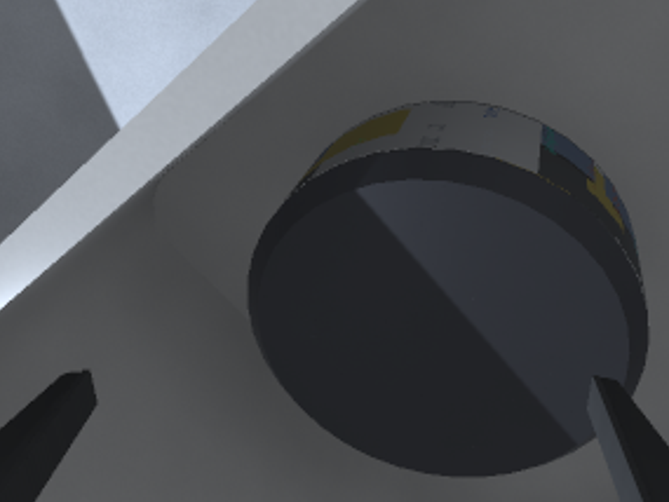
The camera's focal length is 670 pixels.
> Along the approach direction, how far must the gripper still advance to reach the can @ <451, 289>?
0.016 m.
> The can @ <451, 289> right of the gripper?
Yes.
